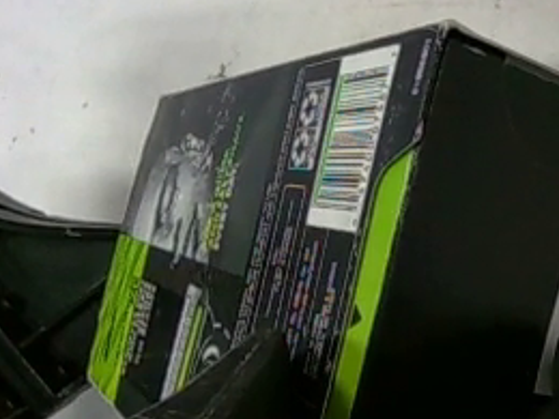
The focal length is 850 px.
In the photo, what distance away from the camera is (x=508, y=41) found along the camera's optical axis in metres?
0.253

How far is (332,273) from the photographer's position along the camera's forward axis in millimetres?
142

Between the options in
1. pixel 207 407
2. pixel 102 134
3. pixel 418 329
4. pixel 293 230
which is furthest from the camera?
pixel 102 134

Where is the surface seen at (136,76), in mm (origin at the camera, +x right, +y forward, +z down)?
(-65, 413, -62)

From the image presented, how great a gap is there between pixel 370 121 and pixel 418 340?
3.9 centimetres

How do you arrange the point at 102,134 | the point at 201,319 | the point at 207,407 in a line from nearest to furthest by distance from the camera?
the point at 207,407, the point at 201,319, the point at 102,134

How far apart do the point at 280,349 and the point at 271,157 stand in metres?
0.056

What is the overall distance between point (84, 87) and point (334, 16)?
17.7 centimetres

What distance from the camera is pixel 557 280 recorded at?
0.135 m

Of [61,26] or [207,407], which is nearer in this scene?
[207,407]

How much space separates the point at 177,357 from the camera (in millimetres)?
204

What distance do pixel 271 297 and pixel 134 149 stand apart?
0.816 feet

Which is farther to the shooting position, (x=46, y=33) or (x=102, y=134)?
(x=46, y=33)

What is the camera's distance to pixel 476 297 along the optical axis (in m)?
0.130

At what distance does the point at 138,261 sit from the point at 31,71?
0.887 feet

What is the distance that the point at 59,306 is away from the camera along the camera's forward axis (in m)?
0.312

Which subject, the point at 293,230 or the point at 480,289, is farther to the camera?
the point at 293,230

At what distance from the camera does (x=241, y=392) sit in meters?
0.113

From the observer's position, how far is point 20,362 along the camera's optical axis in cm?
30.1

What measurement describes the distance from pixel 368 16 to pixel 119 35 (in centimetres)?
17.1

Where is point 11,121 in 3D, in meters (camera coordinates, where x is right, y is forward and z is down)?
(-0.146, 0.502, -0.049)

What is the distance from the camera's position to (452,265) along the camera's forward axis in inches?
5.08

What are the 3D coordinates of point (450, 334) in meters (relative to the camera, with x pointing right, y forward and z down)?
(0.027, 0.129, 0.019)
